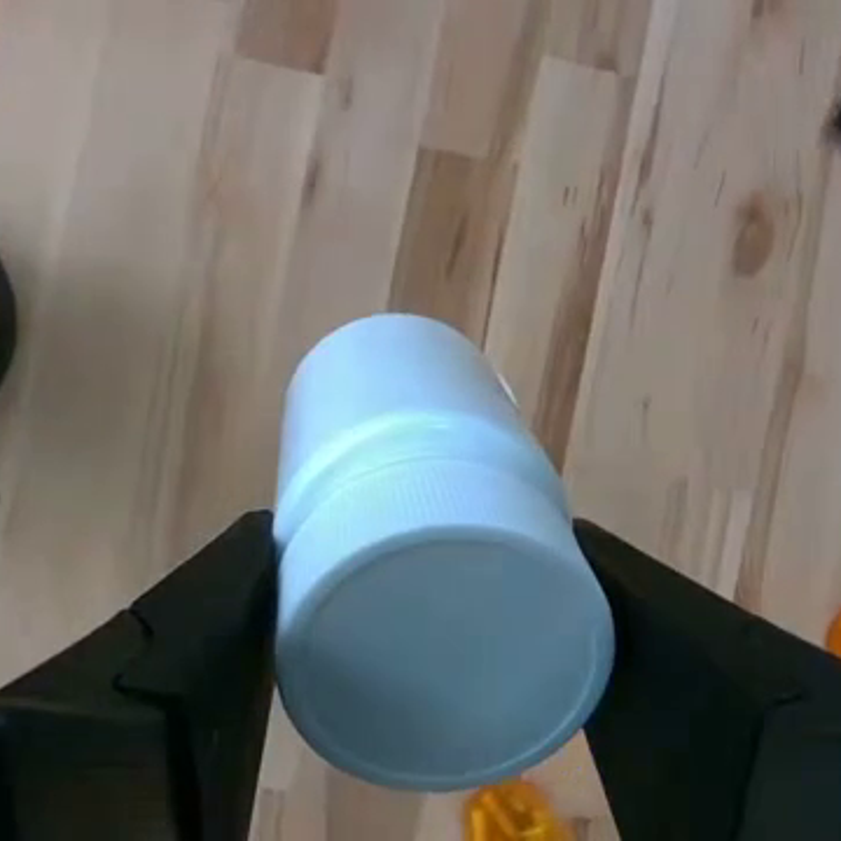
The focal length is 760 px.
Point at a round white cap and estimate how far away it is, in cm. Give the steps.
Pixel: (442, 650)
Opposite edges: (281, 624), (610, 624)
Apparent size = 610 − 281 = 329 px
True size ≈ 3.3 cm
Depth = focal length × true size / apparent size = 760 × 3.3 / 329 = 7.6 cm
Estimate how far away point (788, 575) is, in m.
0.34
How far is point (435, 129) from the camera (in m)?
0.32
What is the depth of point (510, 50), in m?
0.32
